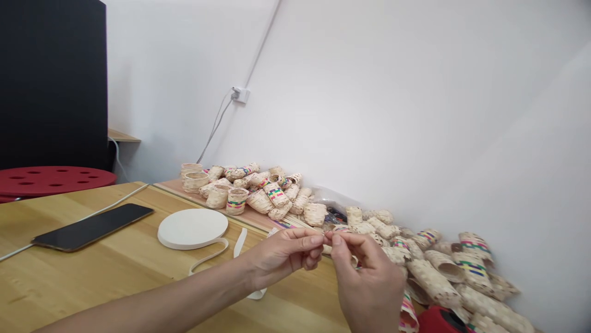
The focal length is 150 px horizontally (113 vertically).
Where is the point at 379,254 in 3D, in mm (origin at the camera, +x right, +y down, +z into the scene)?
(92, 125, 158)

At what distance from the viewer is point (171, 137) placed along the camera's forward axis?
0.958 m

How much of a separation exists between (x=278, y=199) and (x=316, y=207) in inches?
6.67

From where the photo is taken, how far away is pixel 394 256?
0.425 m

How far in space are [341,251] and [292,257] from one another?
9.6cm

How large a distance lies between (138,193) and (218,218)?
31.0cm

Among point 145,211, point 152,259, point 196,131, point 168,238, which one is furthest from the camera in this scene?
point 196,131

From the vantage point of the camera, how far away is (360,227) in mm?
550

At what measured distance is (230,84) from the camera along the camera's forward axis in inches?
29.94

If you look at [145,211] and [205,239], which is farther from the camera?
[145,211]

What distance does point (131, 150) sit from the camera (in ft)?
3.402

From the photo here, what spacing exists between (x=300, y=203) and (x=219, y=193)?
0.336m

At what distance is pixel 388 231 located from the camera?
0.576m

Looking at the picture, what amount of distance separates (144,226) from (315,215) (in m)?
0.524

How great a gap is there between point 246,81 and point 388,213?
1.122 m

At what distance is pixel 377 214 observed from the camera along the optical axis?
0.688 m

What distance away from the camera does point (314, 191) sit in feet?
2.654

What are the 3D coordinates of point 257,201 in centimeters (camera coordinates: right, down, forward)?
(-13.8, 17.5, 55.3)

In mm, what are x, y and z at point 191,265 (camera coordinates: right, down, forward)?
(-218, 277, 312)

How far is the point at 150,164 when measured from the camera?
1.028 metres

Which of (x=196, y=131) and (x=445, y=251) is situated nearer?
(x=445, y=251)

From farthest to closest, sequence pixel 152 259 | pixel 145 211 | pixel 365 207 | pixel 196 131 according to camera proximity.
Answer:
pixel 196 131
pixel 365 207
pixel 145 211
pixel 152 259
